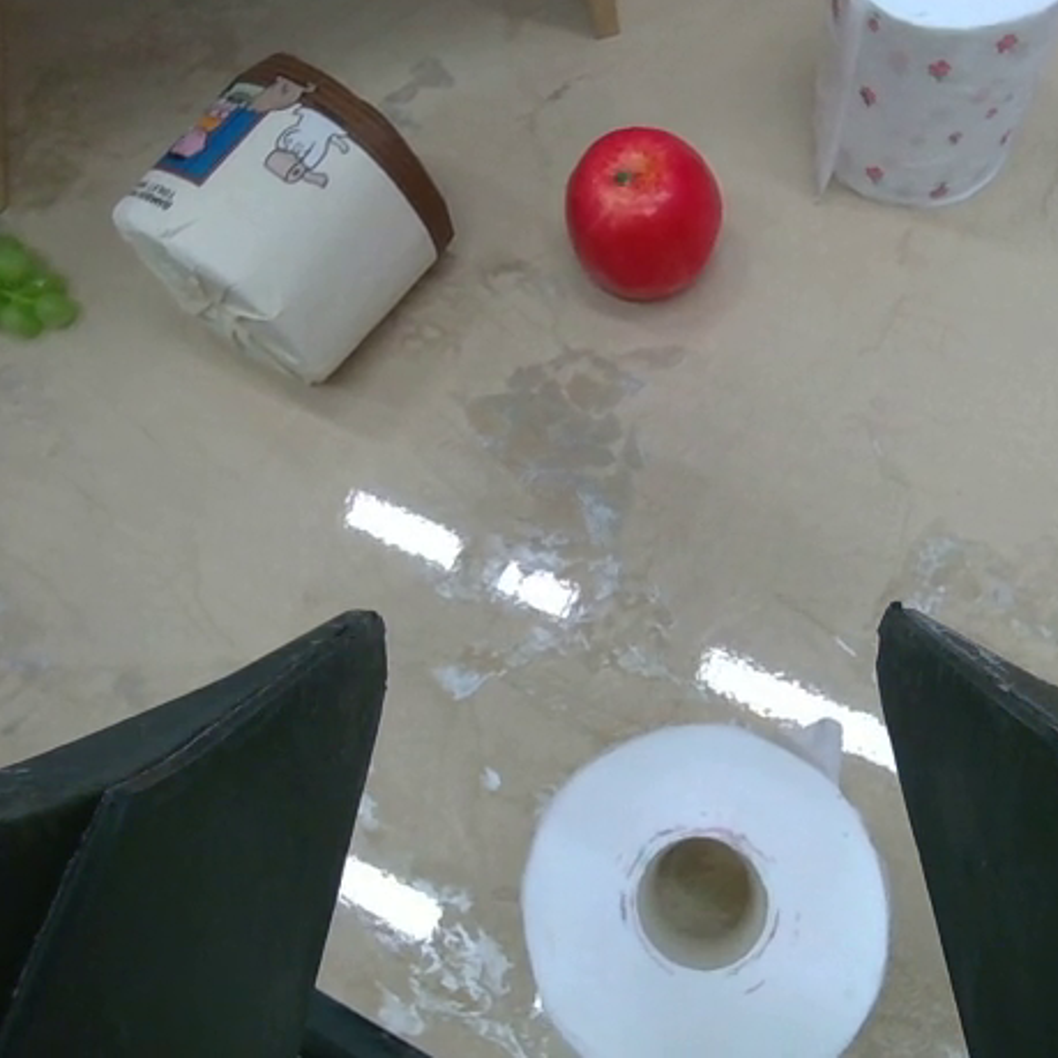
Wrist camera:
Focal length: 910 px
Would rotating the camera to the left push the upright bare white roll near (701, 895) further from the centre of view?
Yes.

To narrow the gap between the red apple and the wrapped roll near (291, 206) by nudging only the wrapped roll near (291, 206), which side of the wrapped roll near (291, 206) do you touch, right or left, in the camera's view?
Left.

If you extend the line from the wrapped roll near (291, 206) through the red apple beyond the red apple, does it keep heading right or left horizontally?
Right.

Would a depth camera at this viewpoint give the upright bare white roll near (701, 895) a lesser depth reading than the red apple?
Yes.

